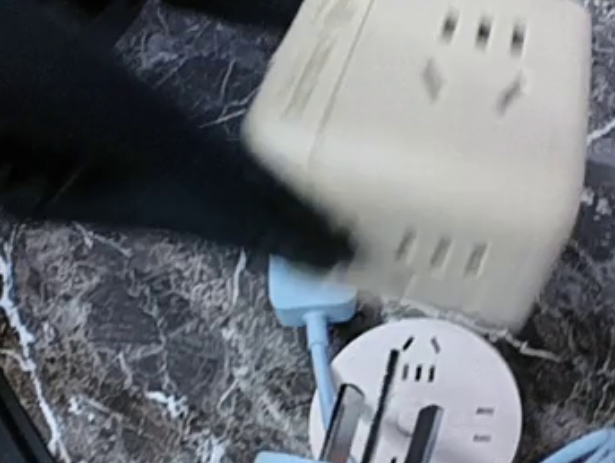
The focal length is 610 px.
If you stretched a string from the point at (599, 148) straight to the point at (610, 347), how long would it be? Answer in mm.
Roughly 124 millimeters in a straight line.
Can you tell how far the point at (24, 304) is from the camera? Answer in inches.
That's 16.4 inches.
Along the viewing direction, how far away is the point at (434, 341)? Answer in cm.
That's 28.5 centimeters.
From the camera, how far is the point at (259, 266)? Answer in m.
The depth is 0.370 meters.
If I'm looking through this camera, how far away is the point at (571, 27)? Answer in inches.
Maybe 4.0 inches.
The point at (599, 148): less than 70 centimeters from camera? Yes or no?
yes
